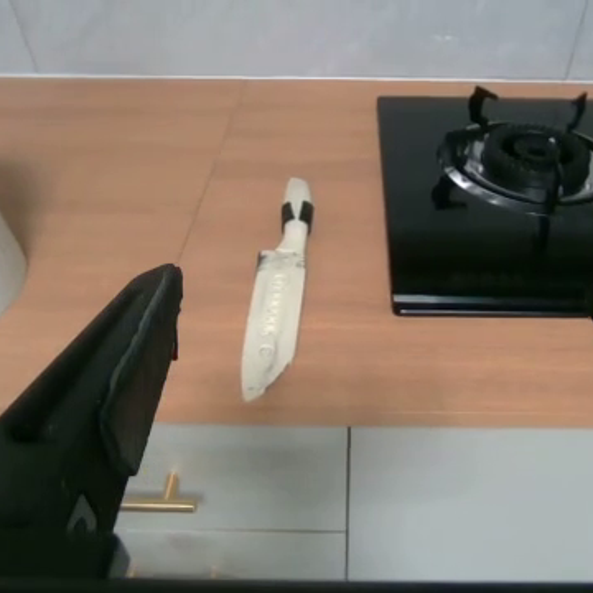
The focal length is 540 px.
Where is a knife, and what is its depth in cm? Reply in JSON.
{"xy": [275, 308], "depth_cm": 41.0}
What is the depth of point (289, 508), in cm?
46.6
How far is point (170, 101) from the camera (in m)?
0.71
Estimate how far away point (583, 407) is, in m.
0.36
